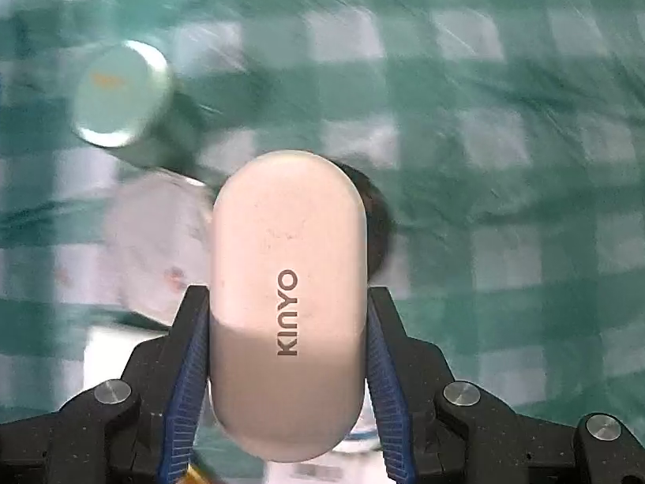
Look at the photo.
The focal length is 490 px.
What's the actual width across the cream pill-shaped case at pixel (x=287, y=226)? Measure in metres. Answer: 0.034m or so.
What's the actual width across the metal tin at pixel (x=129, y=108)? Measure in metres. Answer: 0.040m or so.
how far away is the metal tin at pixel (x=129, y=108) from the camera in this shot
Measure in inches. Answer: Approximately 6.7in.
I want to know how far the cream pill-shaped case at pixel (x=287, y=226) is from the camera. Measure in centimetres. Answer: Estimated at 9.9cm.
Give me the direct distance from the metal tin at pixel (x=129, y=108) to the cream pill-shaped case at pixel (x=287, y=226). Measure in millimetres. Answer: About 99mm.
